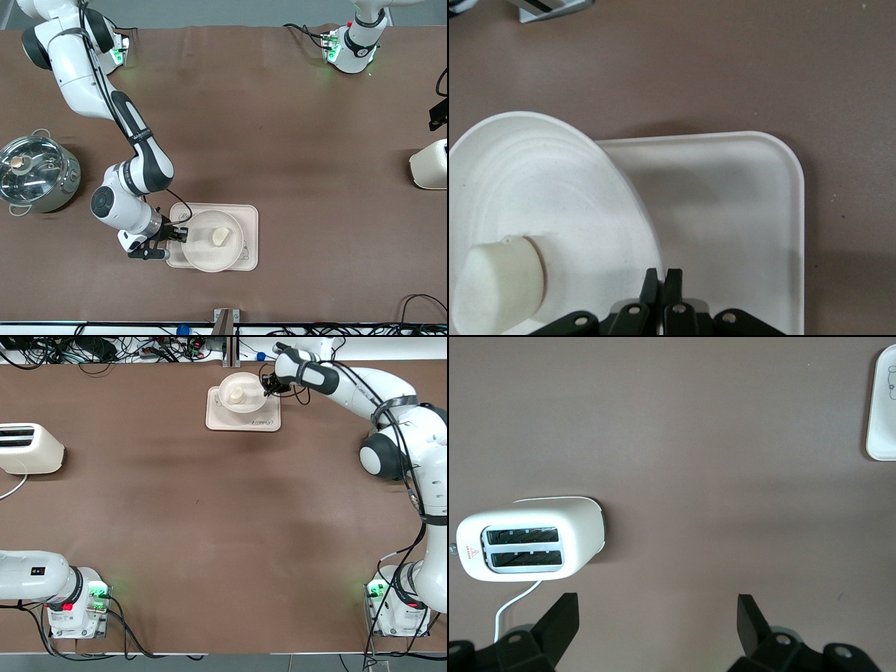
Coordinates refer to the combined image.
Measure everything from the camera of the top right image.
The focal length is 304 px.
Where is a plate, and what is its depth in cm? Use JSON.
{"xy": [550, 182], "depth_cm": 21.8}
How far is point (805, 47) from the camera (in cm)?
19.5
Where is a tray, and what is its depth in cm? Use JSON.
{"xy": [745, 221], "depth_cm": 20.6}
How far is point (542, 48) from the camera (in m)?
0.287
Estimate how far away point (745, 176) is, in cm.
20.6
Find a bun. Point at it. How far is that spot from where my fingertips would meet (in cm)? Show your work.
Where the fingertips would meet: at (664, 285), depth ≈ 16.4 cm
Bun: at (498, 287), depth ≈ 19.9 cm
Forward = object depth - fingertip depth = 19.9 - 16.4 = 3.5 cm
Right of the fingertips ≈ -11.2 cm
Down from the fingertips ≈ 1.5 cm
Straight-line distance = sqrt(forward^2 + right^2 + down^2) = sqrt(3.5^2 + (-11.2)^2 + 1.5^2) = 11.8 cm
